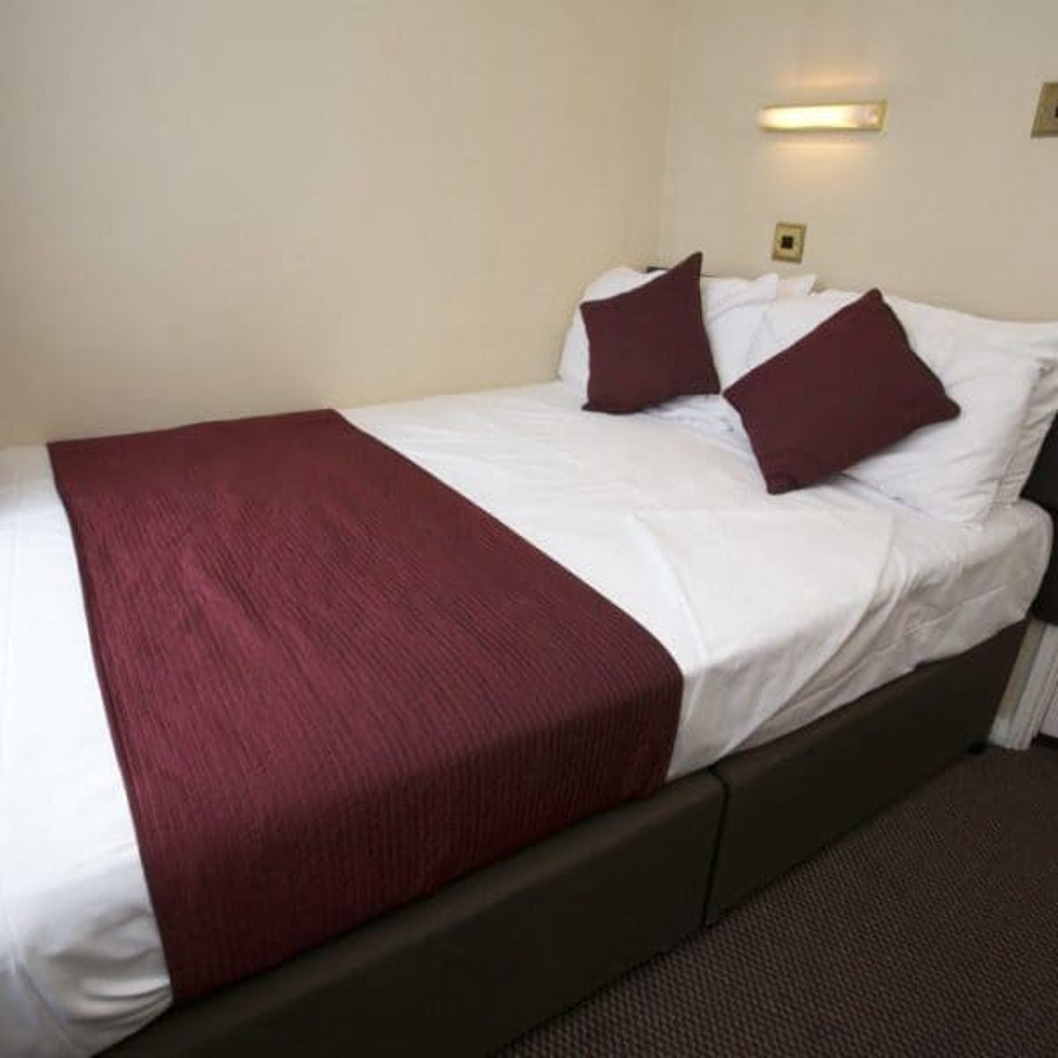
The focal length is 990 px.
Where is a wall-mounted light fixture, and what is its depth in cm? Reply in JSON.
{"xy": [824, 117], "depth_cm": 250.2}
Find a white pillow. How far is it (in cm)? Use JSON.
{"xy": [946, 447], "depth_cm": 208.3}
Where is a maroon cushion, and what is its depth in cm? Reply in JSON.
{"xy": [838, 395], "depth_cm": 217.3}
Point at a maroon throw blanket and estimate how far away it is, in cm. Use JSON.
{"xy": [337, 681], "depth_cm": 152.1}
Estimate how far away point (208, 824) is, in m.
1.31
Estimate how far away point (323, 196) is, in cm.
252.1
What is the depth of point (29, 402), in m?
2.34
